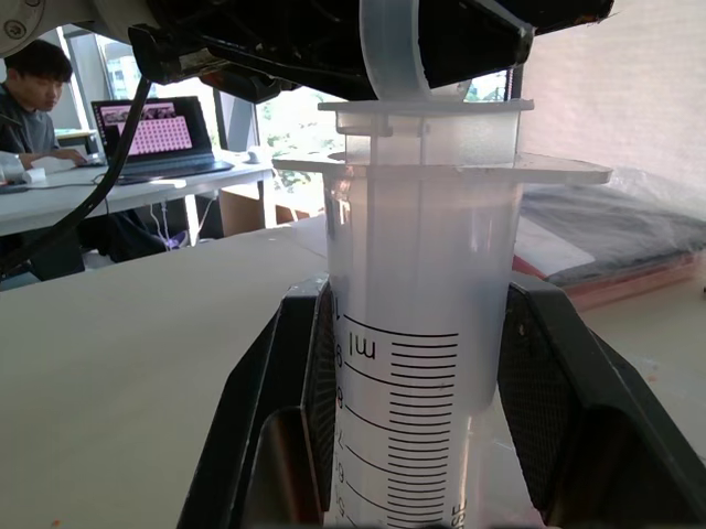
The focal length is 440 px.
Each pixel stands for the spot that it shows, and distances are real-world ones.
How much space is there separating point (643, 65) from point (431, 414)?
0.86 metres

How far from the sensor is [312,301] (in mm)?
82

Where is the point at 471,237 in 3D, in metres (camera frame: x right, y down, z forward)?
(0.020, -0.005, 0.074)

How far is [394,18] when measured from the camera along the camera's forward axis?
0.217ft

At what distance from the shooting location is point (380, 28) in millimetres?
68

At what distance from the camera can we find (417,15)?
0.07 metres

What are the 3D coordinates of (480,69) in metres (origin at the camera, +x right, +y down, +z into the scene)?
(0.024, -0.036, 0.079)

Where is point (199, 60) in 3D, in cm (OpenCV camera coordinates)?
(-4.0, -5.4, 11.4)

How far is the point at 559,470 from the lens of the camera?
6.4 centimetres

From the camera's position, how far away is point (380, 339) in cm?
8.1

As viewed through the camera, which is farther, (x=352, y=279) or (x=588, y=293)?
(x=588, y=293)

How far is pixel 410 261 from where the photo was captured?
0.247 feet

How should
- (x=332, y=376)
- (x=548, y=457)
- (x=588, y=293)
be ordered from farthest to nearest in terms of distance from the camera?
1. (x=588, y=293)
2. (x=332, y=376)
3. (x=548, y=457)

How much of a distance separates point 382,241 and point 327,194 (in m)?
0.01

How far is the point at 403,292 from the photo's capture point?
0.08 meters

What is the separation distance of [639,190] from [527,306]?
50.5cm

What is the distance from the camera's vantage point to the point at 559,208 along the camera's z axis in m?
0.46

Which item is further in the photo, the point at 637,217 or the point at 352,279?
the point at 637,217

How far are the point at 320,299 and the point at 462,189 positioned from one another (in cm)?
3.2

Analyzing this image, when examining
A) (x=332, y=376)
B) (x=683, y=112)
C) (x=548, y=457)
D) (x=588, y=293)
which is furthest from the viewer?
(x=683, y=112)

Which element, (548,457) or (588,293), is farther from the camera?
(588,293)

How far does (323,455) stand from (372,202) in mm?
42

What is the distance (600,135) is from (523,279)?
2.857 ft
